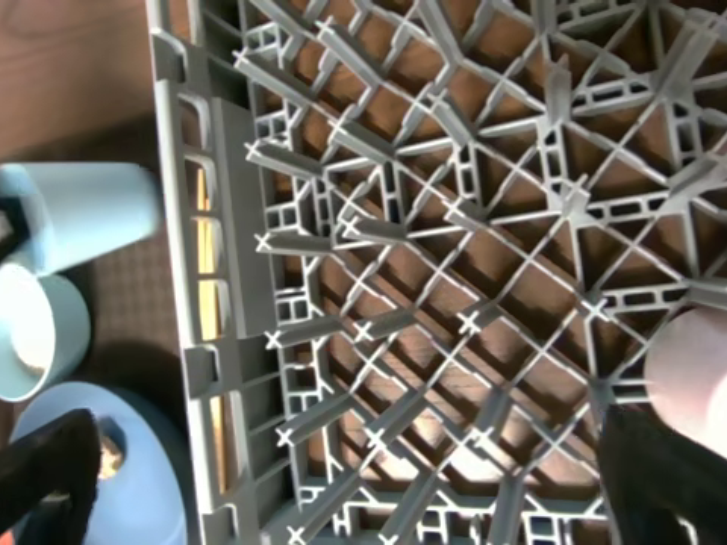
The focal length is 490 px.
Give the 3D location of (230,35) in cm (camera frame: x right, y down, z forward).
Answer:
(-9.7, -17.3, 35.4)

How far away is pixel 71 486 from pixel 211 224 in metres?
0.242

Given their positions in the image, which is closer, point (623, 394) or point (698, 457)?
point (698, 457)

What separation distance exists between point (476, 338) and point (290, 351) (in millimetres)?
132

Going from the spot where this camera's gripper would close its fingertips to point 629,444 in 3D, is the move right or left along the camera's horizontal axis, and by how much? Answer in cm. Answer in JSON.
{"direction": "right", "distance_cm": 4.9}

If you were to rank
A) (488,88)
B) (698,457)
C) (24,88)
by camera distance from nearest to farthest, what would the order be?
(698,457) → (488,88) → (24,88)

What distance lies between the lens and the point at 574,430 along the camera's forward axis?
29.0 cm

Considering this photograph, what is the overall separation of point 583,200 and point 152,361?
35.6 centimetres

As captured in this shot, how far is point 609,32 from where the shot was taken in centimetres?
27.8

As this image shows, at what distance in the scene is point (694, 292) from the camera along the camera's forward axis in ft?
0.827

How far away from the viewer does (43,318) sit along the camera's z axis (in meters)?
0.451

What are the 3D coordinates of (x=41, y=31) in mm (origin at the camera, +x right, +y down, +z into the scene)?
(-316, -237, 470)

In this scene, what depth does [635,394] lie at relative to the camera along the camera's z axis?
0.884 ft

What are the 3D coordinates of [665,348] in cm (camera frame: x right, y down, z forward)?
(14.6, 3.7, 23.9)

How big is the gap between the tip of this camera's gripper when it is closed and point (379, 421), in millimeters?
184

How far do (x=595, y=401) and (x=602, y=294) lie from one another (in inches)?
2.30

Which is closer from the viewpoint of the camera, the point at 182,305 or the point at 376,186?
the point at 182,305

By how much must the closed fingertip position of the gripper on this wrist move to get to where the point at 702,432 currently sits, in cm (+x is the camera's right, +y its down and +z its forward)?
(13.0, 2.6, 9.2)

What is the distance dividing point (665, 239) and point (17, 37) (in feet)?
1.968

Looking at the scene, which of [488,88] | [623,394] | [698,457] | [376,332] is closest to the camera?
[698,457]

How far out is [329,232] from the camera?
0.346 metres

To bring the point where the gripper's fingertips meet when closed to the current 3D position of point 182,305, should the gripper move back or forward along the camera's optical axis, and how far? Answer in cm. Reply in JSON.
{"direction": "forward", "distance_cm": 18.5}

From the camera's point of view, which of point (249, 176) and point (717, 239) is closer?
point (717, 239)

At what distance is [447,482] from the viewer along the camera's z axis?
32.2cm

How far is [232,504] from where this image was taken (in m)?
0.293

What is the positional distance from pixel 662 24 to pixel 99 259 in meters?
0.452

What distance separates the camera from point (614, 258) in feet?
0.910
